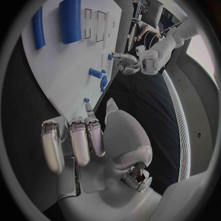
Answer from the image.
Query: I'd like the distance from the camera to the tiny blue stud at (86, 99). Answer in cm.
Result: 18.6 cm.
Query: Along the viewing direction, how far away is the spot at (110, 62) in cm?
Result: 32.8 cm.
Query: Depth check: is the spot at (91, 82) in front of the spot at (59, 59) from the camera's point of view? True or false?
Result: False.
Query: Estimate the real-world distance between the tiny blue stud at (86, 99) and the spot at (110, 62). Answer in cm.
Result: 25.6 cm.
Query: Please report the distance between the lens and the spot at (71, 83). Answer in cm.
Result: 11.6 cm.
